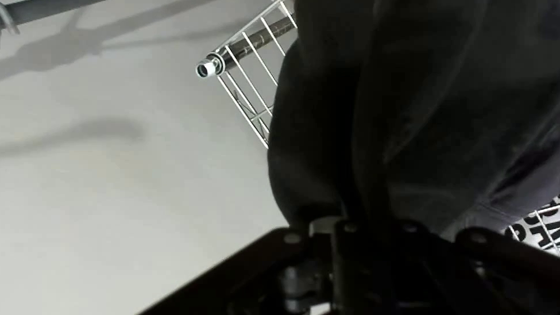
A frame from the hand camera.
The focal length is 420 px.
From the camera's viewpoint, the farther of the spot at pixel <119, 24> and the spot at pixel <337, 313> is the spot at pixel <119, 24>.
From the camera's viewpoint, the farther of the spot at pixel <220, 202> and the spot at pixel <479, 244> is the spot at pixel <220, 202>.
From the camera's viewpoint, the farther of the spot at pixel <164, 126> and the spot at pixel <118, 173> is the spot at pixel <164, 126>.
